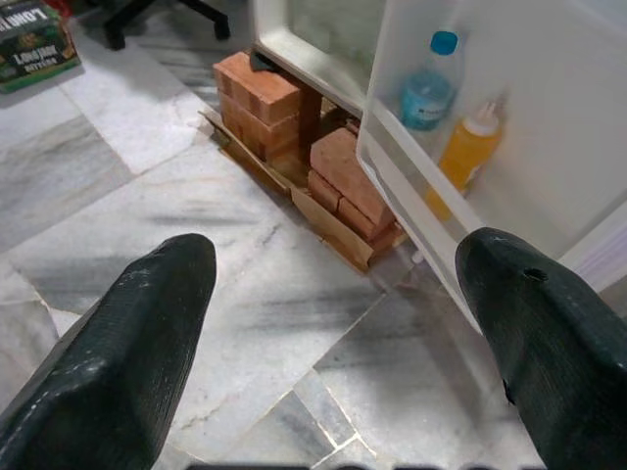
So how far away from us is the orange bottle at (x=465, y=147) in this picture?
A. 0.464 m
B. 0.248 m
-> A
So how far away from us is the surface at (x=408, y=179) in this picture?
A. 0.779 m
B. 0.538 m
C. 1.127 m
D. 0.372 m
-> B
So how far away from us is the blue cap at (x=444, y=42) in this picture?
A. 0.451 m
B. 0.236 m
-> A
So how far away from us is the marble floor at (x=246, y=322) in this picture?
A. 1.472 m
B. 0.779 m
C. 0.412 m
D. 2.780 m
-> B
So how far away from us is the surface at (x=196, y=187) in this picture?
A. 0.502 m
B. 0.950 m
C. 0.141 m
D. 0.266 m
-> B
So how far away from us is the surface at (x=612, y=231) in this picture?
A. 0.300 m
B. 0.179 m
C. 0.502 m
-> A
